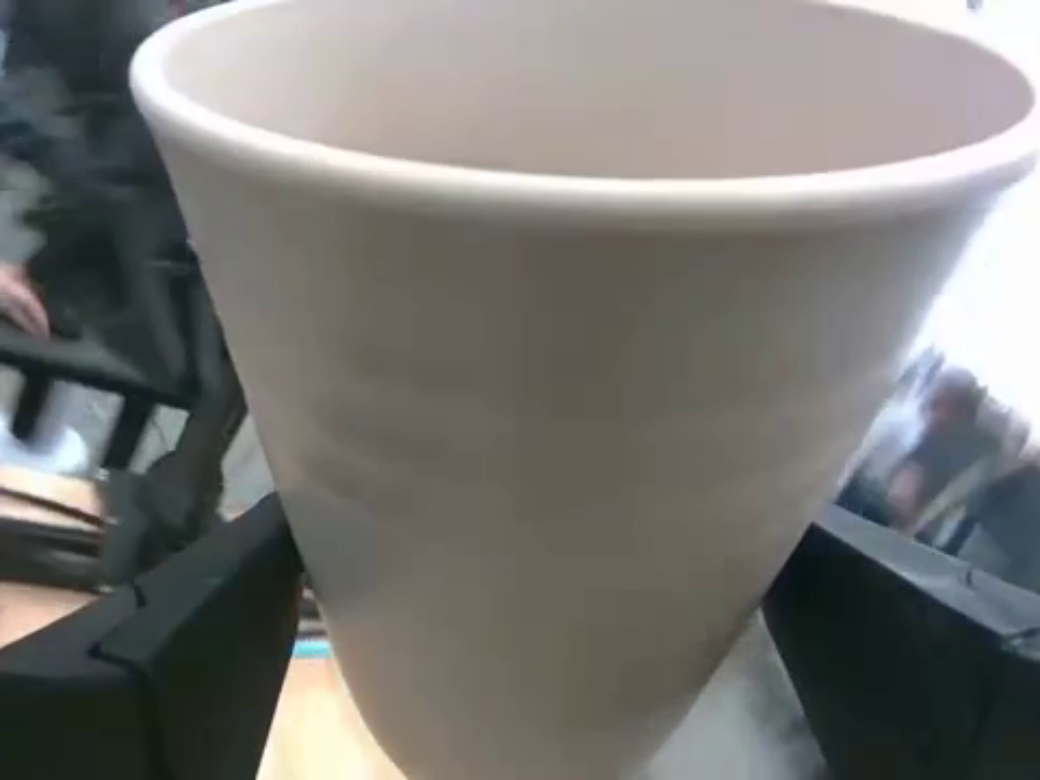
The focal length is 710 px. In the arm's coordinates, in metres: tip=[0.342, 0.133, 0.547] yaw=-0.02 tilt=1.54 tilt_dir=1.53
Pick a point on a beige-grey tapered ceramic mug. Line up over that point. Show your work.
Beige-grey tapered ceramic mug: pixel (583, 219)
Spot straight below the gripper: (516, 511)
Offset right in the picture ≈ -0.029 m (measured parallel to the ground, though from here the point appears right of the landing spot)
Offset up in the picture ≈ -0.052 m (measured parallel to the ground, though from here the point appears above the landing spot)
Picture right, in the arm's axes = (cos(yaw), sin(yaw)) = (cos(-0.02), sin(-0.02)) = (1.000, -0.020)
Picture up, in the arm's axes = (-sin(yaw), cos(yaw)) = (0.020, 1.000)
Move = offset right * picture right + offset up * picture up = -0.029 * (1.000, -0.020) + (-0.052) * (0.020, 1.000) = (-0.030, -0.051) m
Target = tip + move = (0.342, 0.133) + (-0.030, -0.051) = (0.312, 0.082) m
Distance to move = sqrt((-0.030)^2 + (-0.051)^2) = 0.059 m
Lined up before moving (within 0.02 m)? 0.059 >= 0.02, so no
